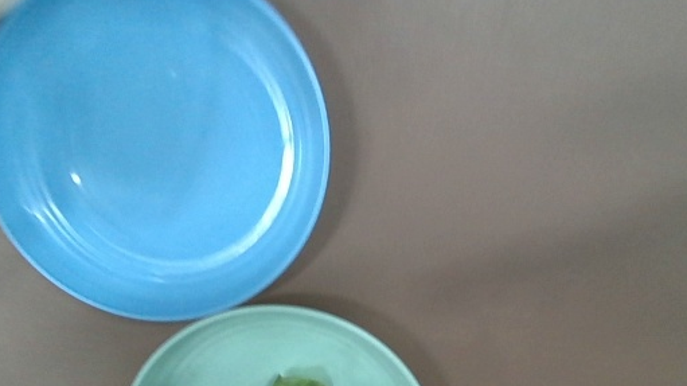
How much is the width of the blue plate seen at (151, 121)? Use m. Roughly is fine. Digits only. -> 0.19
